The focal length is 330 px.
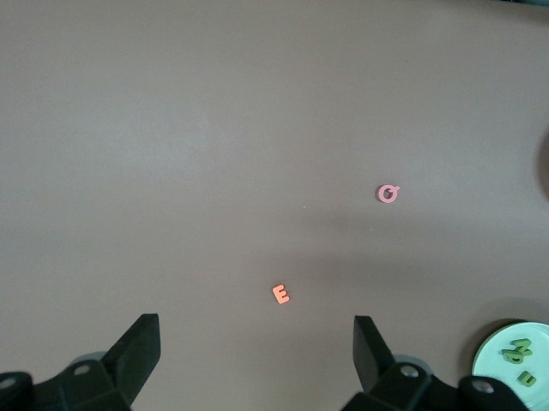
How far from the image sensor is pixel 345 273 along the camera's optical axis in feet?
1.983

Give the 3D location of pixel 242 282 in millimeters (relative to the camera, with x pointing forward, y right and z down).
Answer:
(601, -63, 134)

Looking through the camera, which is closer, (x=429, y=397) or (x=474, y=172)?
(x=429, y=397)

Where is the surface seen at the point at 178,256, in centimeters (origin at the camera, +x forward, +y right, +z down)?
(59.2, -17.5, 8.5)

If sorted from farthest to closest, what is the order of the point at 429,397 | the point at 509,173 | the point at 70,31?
the point at 509,173 > the point at 70,31 > the point at 429,397

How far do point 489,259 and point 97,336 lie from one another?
0.733 m

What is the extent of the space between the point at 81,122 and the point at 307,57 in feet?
1.327

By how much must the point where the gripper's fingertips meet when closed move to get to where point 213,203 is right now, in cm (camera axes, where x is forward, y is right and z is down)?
(42.2, -10.2, -7.2)

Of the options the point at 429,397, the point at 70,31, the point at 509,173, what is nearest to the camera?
the point at 429,397

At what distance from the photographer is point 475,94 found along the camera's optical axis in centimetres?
58.3

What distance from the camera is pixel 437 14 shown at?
0.569 metres

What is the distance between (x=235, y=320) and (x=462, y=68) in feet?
1.987

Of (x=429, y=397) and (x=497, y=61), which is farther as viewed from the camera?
(x=497, y=61)

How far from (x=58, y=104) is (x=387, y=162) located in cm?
57.7

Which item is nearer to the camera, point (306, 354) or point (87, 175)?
point (87, 175)

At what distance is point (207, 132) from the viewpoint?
575 millimetres

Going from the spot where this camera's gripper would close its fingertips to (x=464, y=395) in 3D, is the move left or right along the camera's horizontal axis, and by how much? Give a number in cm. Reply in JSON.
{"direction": "right", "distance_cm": 6.4}

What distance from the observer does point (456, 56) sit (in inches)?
22.67

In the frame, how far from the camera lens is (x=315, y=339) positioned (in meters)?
0.614

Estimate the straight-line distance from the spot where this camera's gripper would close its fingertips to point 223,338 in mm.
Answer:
487

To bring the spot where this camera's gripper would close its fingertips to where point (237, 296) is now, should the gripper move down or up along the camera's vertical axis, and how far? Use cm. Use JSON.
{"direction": "down", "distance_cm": 9.7}

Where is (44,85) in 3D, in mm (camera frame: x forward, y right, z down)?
(560, -396, -211)

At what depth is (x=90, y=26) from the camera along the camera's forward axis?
0.554 m

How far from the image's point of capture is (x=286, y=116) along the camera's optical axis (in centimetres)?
57.6

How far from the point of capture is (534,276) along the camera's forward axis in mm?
616

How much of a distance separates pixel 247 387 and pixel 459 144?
0.591 m

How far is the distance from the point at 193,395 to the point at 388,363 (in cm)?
61.5
